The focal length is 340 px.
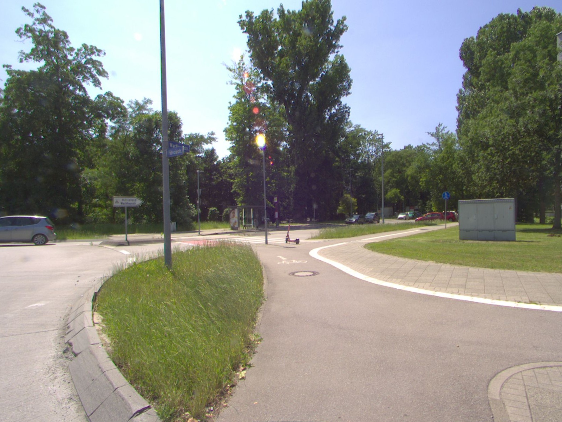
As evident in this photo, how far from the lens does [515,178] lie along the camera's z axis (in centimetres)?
2342

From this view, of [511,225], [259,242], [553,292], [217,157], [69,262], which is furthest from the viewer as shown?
[217,157]

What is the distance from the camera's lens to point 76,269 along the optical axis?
9683mm

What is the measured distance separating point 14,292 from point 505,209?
15.8 meters

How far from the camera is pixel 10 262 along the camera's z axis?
11.0 meters

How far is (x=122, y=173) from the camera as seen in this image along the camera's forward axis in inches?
1407

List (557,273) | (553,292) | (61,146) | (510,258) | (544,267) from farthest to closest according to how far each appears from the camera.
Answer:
(61,146) → (510,258) → (544,267) → (557,273) → (553,292)

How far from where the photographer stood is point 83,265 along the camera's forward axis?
412 inches

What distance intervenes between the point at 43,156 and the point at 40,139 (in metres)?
1.56

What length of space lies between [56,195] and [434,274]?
3500 centimetres

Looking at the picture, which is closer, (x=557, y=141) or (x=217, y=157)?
(x=557, y=141)

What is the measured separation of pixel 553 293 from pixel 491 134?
21149 mm

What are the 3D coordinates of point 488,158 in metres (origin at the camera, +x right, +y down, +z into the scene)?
(13.32, -3.22, 22.03)

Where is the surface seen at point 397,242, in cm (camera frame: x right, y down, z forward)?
(512, 135, 1505)

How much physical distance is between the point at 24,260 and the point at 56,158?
2438 centimetres

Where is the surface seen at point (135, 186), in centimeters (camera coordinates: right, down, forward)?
(-1563, -249, 3738)

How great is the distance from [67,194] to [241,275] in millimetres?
34212

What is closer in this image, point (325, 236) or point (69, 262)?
point (69, 262)

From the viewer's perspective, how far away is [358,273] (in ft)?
26.9

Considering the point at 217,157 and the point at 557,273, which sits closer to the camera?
the point at 557,273

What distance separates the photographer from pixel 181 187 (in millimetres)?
38039

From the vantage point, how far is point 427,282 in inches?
267

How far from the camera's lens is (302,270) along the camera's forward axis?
886 centimetres
